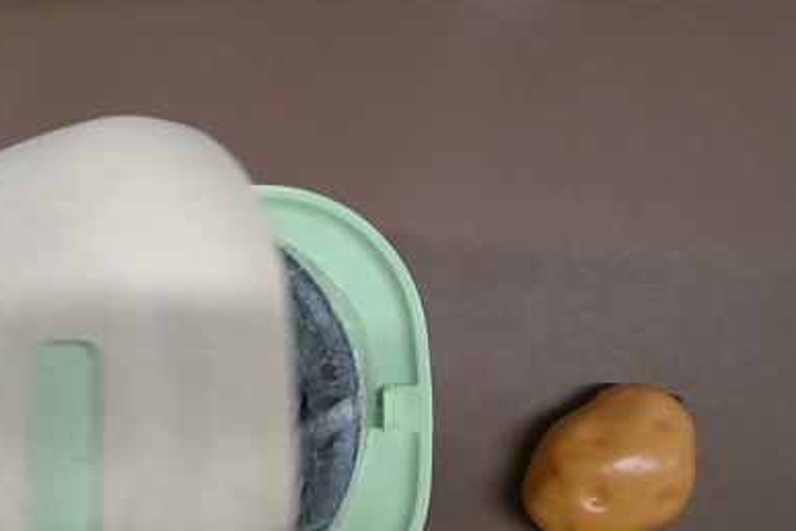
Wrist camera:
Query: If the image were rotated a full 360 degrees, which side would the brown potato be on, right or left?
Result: right
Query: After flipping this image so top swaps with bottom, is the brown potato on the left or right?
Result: right
